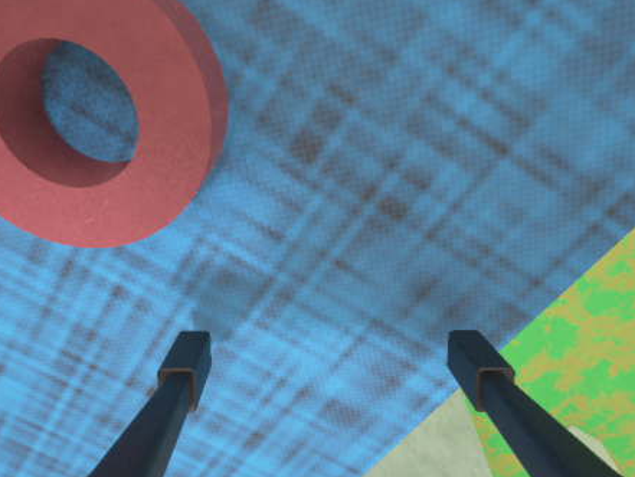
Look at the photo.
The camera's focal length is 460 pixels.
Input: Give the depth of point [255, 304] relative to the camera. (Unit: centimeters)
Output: About 13.9 cm.
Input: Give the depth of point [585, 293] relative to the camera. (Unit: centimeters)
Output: About 117.6 cm.
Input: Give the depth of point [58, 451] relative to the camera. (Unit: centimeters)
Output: About 17.0 cm.
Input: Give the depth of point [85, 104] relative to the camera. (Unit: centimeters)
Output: About 11.1 cm.
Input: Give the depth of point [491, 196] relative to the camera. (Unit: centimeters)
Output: About 12.2 cm.
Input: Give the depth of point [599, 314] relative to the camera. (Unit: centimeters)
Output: About 120.5 cm.
